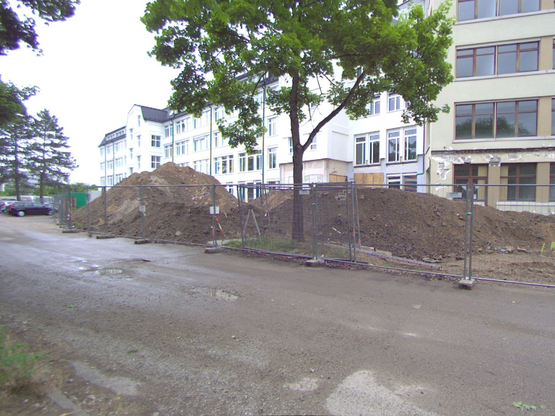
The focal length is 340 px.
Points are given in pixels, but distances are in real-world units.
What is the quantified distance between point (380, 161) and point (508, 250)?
2248 cm

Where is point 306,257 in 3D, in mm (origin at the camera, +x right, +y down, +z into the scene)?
(732, 1197, 8501)

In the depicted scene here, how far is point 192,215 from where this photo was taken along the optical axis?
45.8 ft

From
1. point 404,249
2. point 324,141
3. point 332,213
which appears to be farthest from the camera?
point 324,141

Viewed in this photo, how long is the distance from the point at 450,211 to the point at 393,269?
21.7 ft

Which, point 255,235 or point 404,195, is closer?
point 255,235

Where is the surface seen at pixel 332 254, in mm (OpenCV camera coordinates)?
(1448, 1172, 8943)

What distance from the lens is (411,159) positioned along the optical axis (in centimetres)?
3091

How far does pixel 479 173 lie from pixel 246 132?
709 inches

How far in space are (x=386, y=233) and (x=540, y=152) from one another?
17655 millimetres

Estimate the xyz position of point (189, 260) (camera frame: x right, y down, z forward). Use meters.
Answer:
(-2.19, 1.26, 8.73)

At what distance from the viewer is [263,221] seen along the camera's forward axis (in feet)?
46.2

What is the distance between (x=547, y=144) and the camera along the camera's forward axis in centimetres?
2173

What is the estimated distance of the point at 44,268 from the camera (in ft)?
24.3

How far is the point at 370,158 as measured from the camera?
3407 centimetres

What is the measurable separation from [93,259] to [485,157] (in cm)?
2421

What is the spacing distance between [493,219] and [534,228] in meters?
1.51

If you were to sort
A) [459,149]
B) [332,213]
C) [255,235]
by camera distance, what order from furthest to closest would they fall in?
[459,149], [332,213], [255,235]

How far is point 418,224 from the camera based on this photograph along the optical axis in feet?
39.3

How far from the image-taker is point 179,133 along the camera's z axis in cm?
6318

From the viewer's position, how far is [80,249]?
10.3 meters

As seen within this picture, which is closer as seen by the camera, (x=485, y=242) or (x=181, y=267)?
(x=181, y=267)

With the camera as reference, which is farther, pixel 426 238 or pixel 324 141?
pixel 324 141
